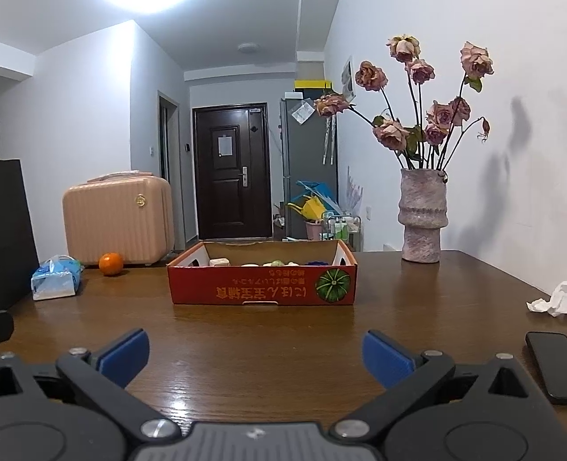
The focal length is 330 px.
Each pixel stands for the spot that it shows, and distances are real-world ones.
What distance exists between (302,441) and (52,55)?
406.2cm

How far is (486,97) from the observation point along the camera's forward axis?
712 millimetres

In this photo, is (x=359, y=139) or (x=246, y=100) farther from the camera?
(x=246, y=100)

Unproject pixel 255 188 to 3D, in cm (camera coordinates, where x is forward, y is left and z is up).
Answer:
(508.4, 42.5, 65.1)

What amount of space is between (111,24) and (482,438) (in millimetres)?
3776

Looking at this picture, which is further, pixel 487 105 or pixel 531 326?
pixel 487 105

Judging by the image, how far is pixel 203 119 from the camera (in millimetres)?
4898

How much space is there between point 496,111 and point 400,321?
0.620 metres

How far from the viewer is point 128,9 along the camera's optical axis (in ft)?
7.721

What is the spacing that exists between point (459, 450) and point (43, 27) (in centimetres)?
377.2

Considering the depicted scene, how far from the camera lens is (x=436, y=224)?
0.758 meters

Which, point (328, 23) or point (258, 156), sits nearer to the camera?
point (328, 23)

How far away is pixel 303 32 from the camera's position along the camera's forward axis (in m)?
3.123

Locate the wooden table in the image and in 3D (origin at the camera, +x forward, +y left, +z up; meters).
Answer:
(265, 347), at (0.407, 0.022, -0.151)

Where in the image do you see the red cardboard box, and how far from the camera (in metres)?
(263, 285), 0.537 metres

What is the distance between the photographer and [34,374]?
6.3 centimetres

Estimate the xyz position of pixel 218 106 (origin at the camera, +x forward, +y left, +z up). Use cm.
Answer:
(484.9, 99.2, 195.6)

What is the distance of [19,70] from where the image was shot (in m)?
2.389

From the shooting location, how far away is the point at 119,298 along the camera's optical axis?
0.577 metres
